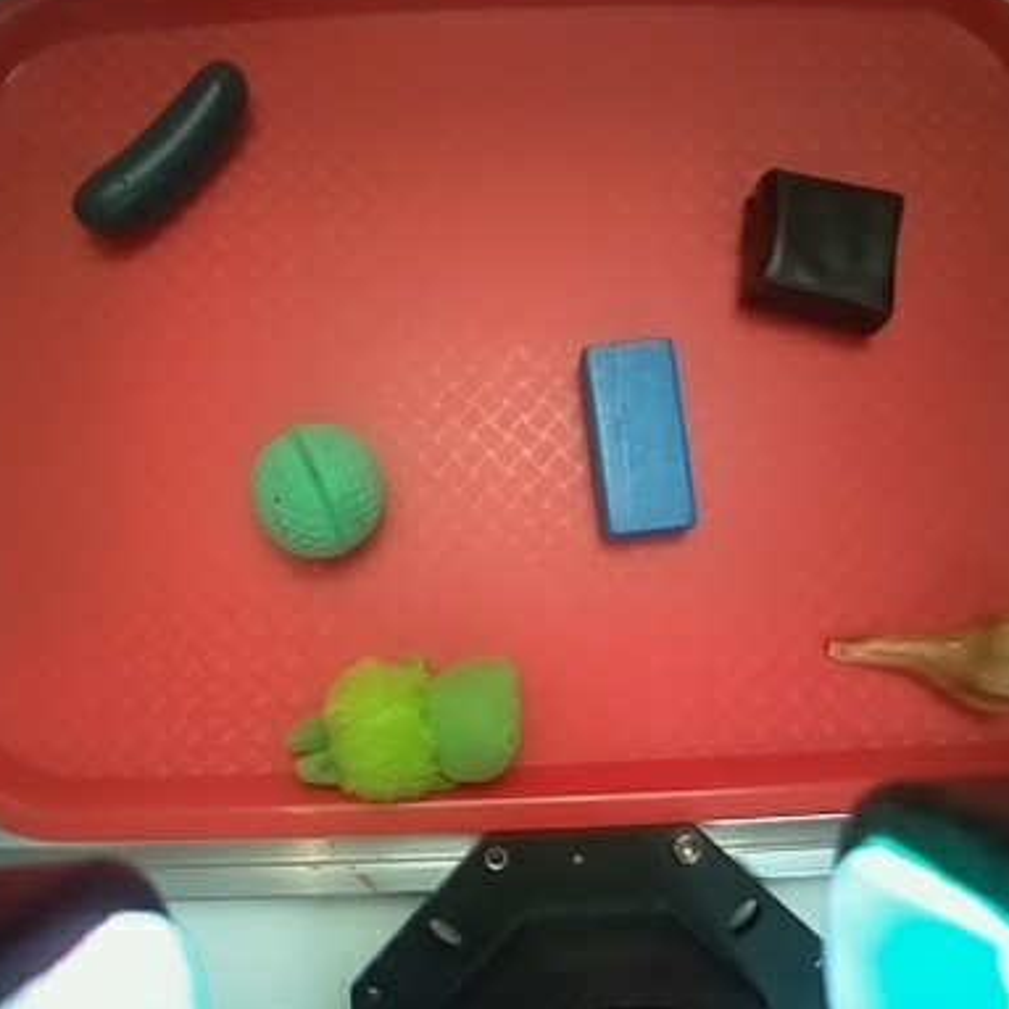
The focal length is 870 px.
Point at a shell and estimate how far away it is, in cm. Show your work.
Position in the image: (986, 665)
Endpoints: (963, 627), (976, 707)
Span in the image = √((976 − 963)² + (707 − 627)²) = 81 px
True span ≈ 2.7 cm
Distance = focal length × true span ÷ span in the image = 870 × 2.7 ÷ 81 = 29.0 cm
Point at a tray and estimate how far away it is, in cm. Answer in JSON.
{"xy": [512, 117], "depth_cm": 29.8}
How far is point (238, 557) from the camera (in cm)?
28.6
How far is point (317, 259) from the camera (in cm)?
29.3
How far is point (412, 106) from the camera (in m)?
0.30
